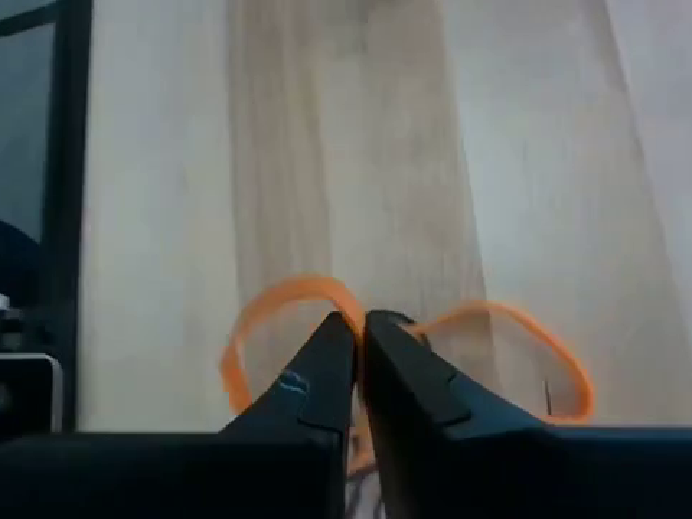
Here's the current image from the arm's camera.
<question>Guess how far pixel (56, 291) is from the lens. Report lengths in centimeters. Just the number.</question>
<answer>16.5</answer>
<question>Of the two, pixel (309, 353) and pixel (395, 300), which one is farther back?</question>
<answer>pixel (395, 300)</answer>
<question>Which is nearer to us in this shot, pixel (661, 310) or pixel (212, 242)?</question>
<answer>pixel (661, 310)</answer>
<question>I'd like the distance from the camera to pixel (666, 326). Report lengths in centimeters. Just the number.</question>
<answer>12.3</answer>
<question>How far away from the viewer does pixel (524, 364) sit? Report lengths in centimeters. Just the number.</question>
<answer>12.9</answer>
